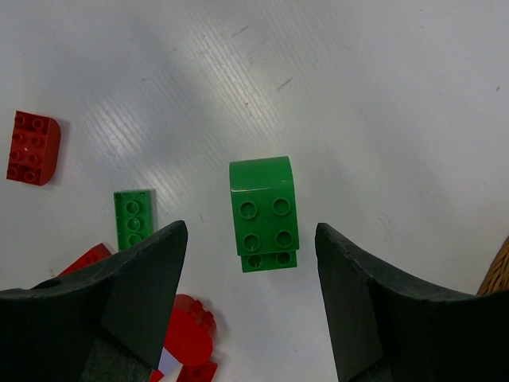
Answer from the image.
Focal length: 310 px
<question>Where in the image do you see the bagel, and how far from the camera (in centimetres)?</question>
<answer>I can't see the bagel here.</answer>
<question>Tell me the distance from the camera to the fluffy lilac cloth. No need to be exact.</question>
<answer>I can't spot any fluffy lilac cloth.</answer>
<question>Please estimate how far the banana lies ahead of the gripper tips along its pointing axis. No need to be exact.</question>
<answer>The camera can't see the banana from here.</answer>
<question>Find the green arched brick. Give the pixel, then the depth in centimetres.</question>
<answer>(264, 208), 15 centimetres</answer>
